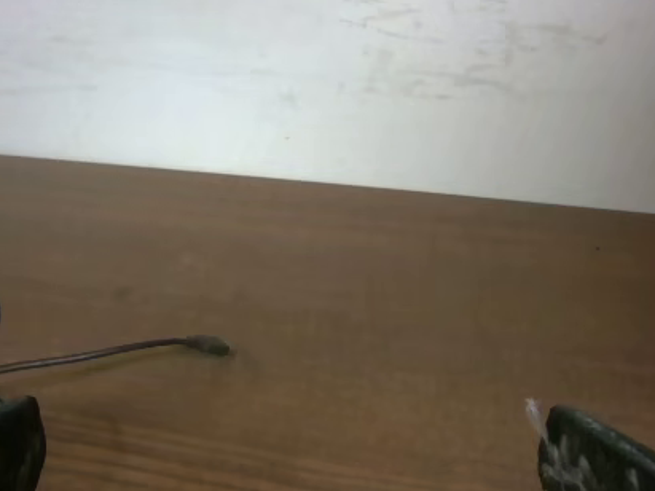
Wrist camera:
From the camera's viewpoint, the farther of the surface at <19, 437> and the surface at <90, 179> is the surface at <90, 179>.
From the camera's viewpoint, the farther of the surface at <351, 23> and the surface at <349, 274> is the surface at <351, 23>.
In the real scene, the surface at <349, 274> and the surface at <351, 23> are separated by 27.3 cm, point to point.
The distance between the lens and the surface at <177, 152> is 62.8 cm.
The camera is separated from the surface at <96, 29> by 56.0 cm.
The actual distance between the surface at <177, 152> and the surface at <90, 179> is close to 10.8 cm.
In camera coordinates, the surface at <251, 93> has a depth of 58.6 cm.
